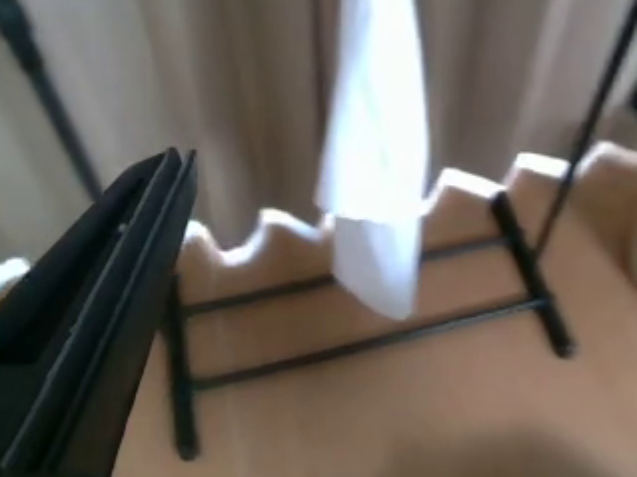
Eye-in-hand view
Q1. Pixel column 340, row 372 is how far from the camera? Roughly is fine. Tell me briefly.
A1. Measured from the camera, pixel column 340, row 372 is 130cm away.

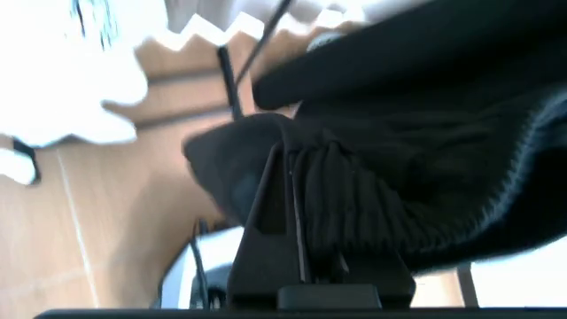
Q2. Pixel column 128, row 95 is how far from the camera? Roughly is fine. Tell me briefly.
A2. Measured from the camera, pixel column 128, row 95 is 75cm away.

